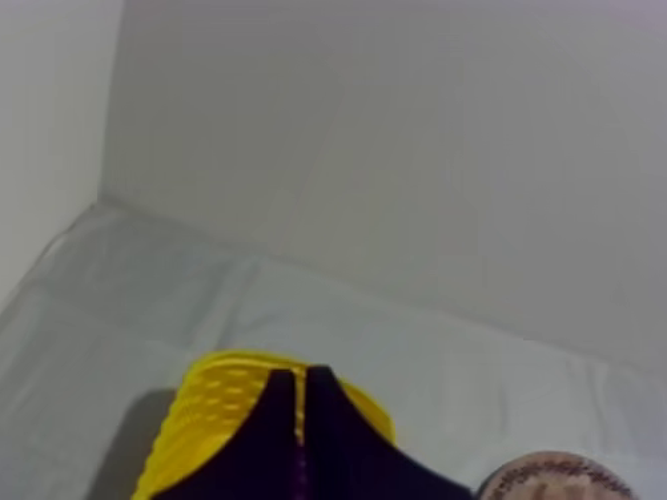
- Which is farther from the spot the photo was taken from, the point at (61, 31) or the point at (284, 160)?
- The point at (284, 160)
- Which is farther from the spot the photo was taken from, the point at (390, 277) or the point at (346, 126)?
- The point at (390, 277)
- I'd like the distance from the camera to the point at (200, 262).
- 68.4cm
- Is distance camera to the point at (527, 416) smaller than 140cm?
- Yes
